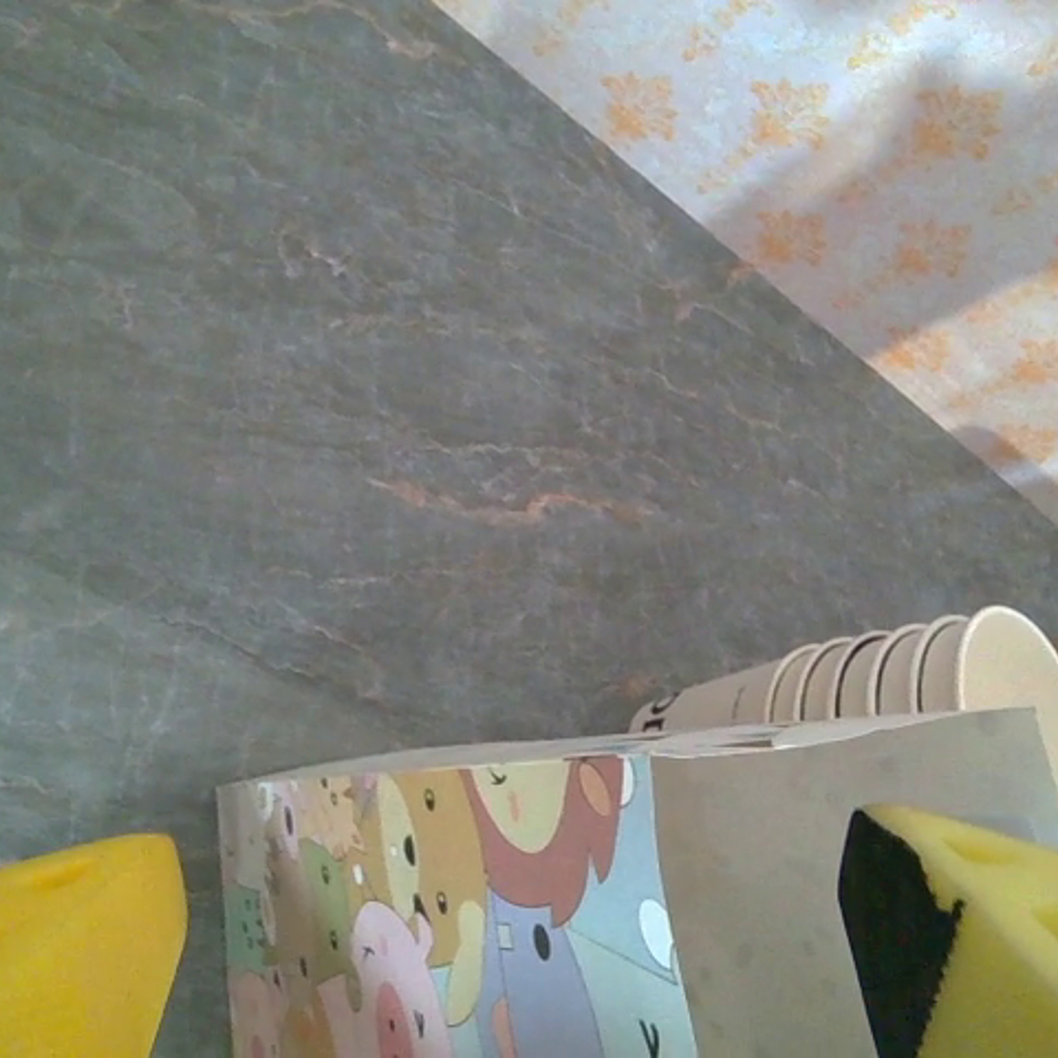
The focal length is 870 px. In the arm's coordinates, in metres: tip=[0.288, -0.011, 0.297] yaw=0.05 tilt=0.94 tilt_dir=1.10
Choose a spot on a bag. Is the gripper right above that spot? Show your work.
Bag: pixel (580, 898)
Going straight down, the gripper lands at: (82, 834)
Gap right in the image: about 0.039 m
Gap up in the image: about -0.009 m
Image right, in the arm's axes = (cos(yaw), sin(yaw)) = (cos(0.05), sin(0.05)) = (0.999, 0.050)
Image up, in the arm's axes = (-sin(yaw), cos(yaw)) = (-0.050, 0.999)
Move = gap right * image right + gap up * image up = 0.039 * (0.999, 0.050) + (-0.009) * (-0.050, 0.999) = (0.039, -0.007) m
Goal = tip + move = (0.288, -0.011) + (0.039, -0.007) = (0.327, -0.018) m
Distance to move = sqrt(0.039^2 + (-0.007)^2) = 0.040 m
Lined up (within 0.02 m)? 0.040 >= 0.02, so no
